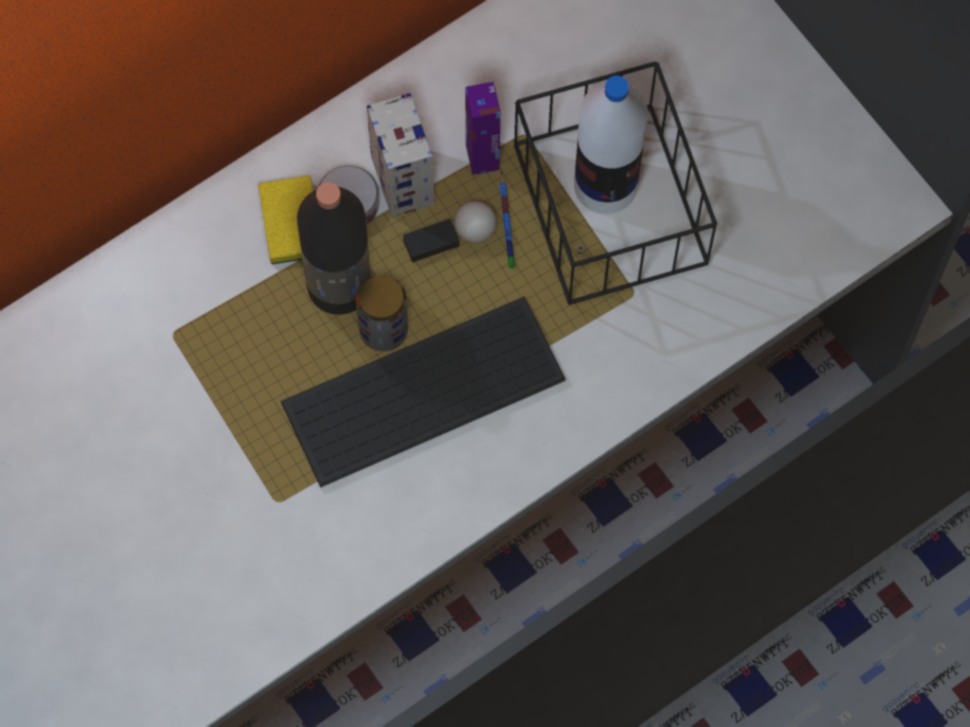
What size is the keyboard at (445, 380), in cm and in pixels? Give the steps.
Real size ≈ 35.5 cm
Edges: (301, 444), (544, 338)
Size in pixels = √((544 − 301)² + (444 − 338)²) = 265 px
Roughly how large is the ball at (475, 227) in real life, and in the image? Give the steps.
Real size ≈ 5.6 cm
Edges: (475, 201), (475, 242)
Size in pixels = 242 − 201 = 41 px
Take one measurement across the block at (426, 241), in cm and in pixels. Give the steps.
Real size ≈ 7.0 cm
Edges: (406, 249), (454, 232)
Size in pixels = √((454 − 406)² + (249 − 232)²) = 51 px
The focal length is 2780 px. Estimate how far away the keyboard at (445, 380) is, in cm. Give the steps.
Depth = focal length × real size ÷ size in pixels = 2780 × 35.5 ÷ 265 = 372.4 cm
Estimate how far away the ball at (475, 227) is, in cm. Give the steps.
Depth = focal length × real size ÷ size in pixels = 2780 × 5.6 ÷ 41 = 379.7 cm
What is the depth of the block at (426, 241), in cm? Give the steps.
Depth = focal length × real size ÷ size in pixels = 2780 × 7.0 ÷ 51 = 381.6 cm
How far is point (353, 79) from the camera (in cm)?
435.7
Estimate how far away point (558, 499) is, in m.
4.44
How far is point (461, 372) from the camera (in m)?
3.72
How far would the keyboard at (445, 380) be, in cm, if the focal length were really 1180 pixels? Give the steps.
Depth = focal length × real size ÷ size in pixels = 1180 × 35.5 ÷ 265 = 158.1 cm
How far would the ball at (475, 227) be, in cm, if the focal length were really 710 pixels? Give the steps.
Depth = focal length × real size ÷ size in pixels = 710 × 5.6 ÷ 41 = 97.0 cm
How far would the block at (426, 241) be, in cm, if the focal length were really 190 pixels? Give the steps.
Depth = focal length × real size ÷ size in pixels = 190 × 7.0 ÷ 51 = 26.1 cm
